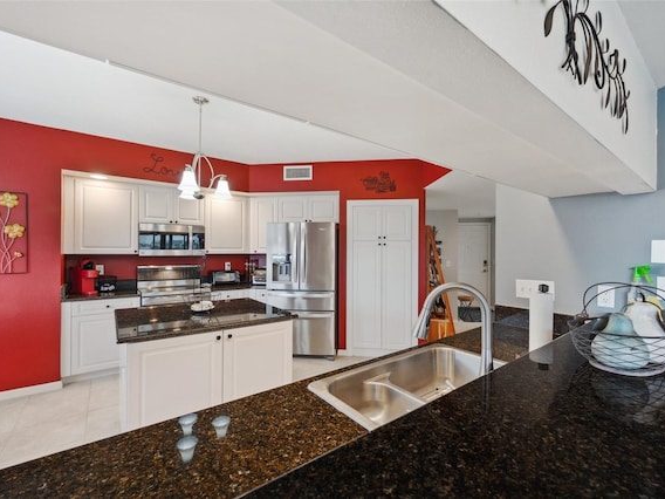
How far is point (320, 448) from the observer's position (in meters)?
0.69

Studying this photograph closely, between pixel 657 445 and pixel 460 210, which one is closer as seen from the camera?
pixel 657 445

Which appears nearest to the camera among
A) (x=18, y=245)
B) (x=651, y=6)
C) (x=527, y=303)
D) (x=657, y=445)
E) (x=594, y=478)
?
(x=594, y=478)

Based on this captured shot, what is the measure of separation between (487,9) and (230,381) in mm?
2268

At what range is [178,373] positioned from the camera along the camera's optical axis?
1.87 m

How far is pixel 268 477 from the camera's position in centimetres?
58

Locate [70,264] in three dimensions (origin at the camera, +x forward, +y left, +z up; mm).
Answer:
(3387, 2885, -161)

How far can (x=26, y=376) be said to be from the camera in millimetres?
2862

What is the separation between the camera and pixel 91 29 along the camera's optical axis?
0.46 meters

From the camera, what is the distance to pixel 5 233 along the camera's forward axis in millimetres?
2788

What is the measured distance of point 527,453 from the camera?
1.73 ft

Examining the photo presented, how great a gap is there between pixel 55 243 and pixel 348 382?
3440mm

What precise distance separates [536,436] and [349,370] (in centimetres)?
66

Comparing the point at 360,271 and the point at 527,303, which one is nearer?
the point at 527,303

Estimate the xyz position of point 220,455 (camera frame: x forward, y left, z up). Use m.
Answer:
(0.65, 0.24, -0.44)

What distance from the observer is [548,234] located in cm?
179

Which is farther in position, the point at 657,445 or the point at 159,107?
the point at 159,107

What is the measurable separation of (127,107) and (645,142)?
3.47 meters

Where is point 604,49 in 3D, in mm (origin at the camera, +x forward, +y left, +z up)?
(919, -823, 603)

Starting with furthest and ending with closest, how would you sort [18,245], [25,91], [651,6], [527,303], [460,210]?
[460,210], [18,245], [25,91], [527,303], [651,6]

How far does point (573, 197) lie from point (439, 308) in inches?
105

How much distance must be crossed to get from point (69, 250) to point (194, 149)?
5.60ft

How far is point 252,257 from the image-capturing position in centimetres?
455
